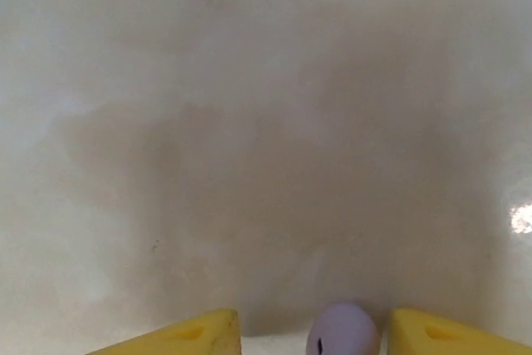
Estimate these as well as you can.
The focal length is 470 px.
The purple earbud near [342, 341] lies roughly 1.1cm from the fingertips.
